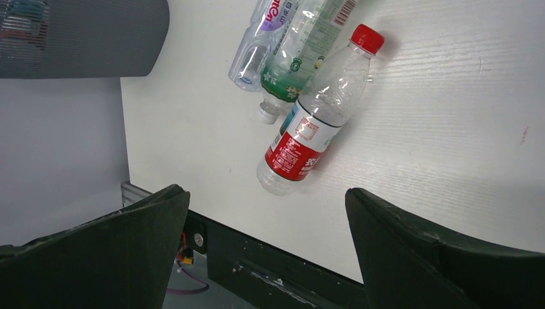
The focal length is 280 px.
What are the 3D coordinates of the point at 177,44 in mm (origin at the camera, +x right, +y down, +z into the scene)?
(-183, -213, 542)

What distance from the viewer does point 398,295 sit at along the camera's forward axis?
8.8cm

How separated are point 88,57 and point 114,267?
1.761 feet

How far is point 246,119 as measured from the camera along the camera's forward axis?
0.456 m

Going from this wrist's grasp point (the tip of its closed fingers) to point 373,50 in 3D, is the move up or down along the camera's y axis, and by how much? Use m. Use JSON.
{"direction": "up", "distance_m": 0.123}

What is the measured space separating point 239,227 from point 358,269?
0.226m

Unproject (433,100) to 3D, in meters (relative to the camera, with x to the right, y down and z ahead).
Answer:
(0.168, -0.055, 0.283)

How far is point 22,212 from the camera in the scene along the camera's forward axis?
0.643m

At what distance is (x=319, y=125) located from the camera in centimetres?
30.8

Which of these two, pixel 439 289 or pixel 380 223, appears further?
pixel 380 223

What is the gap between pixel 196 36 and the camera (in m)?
0.503

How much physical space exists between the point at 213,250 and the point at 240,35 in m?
0.416

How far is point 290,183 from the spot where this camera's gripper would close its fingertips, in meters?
0.212

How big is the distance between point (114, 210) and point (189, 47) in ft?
1.835

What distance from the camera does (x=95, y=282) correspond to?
7.2 centimetres

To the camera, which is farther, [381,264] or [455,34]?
[455,34]

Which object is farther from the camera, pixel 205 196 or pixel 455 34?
pixel 205 196

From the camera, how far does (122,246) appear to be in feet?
0.277

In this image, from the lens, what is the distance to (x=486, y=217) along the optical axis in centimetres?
27.0

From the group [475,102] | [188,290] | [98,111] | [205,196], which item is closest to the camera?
[475,102]

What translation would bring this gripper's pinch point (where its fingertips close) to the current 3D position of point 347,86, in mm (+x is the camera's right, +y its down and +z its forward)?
(86, -90, 150)

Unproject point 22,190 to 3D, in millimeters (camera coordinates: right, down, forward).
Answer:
(-572, 85, 632)

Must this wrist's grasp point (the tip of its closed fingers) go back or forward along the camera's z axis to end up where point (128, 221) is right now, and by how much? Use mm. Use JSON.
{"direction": "back", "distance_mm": 59}

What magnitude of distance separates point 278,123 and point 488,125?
0.816 ft

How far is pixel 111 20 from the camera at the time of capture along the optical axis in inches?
18.45

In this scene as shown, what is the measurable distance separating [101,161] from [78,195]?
104 mm

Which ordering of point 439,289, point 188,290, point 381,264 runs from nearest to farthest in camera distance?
point 439,289 → point 381,264 → point 188,290
